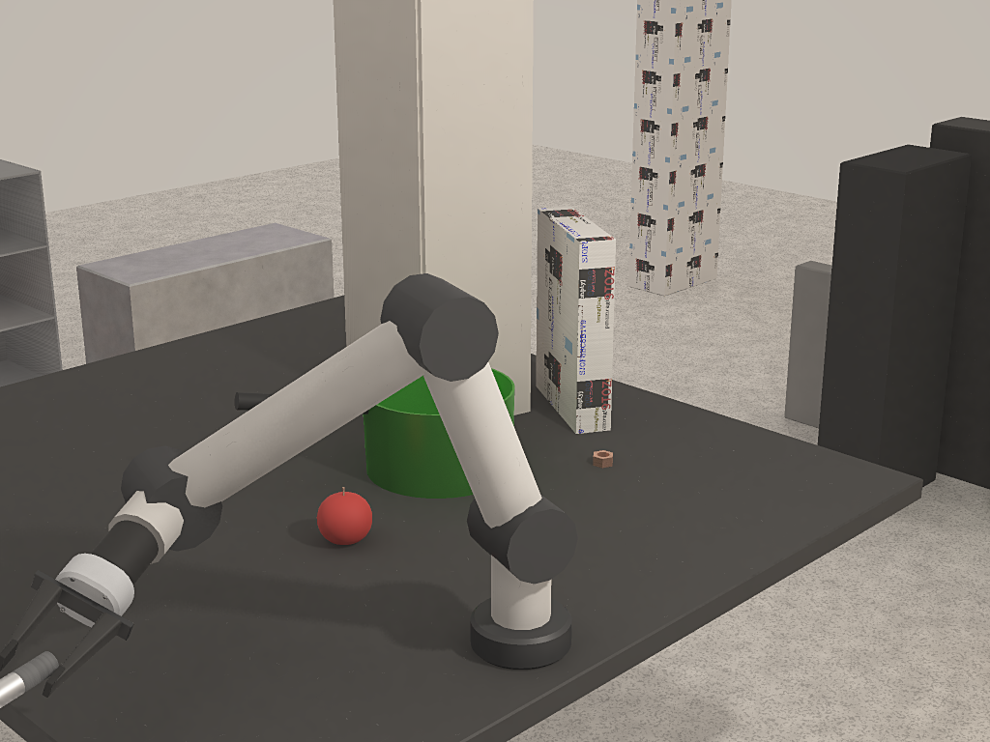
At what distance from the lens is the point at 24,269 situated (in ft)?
11.188

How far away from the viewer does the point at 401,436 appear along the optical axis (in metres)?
1.822

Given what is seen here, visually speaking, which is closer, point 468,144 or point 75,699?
point 75,699

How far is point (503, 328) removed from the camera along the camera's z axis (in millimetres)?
2055

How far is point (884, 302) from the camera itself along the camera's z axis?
11.049ft

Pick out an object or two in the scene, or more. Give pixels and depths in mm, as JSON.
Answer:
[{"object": "box", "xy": [575, 317], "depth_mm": 1994}]

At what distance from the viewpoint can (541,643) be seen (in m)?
1.451

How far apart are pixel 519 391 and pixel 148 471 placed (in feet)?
2.506

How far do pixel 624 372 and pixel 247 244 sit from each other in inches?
60.54

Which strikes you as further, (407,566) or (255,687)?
(407,566)

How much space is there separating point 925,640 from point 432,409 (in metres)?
1.474

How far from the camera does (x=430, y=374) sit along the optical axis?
4.406ft

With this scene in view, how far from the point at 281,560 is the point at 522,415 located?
53.6cm

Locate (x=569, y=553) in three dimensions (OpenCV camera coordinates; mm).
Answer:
(74, 181, 1444)

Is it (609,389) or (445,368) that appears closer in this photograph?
(445,368)

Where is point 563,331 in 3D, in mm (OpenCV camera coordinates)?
(97, -55, 2058)

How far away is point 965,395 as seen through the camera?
12.038 feet

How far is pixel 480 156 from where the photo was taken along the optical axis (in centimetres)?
195.1
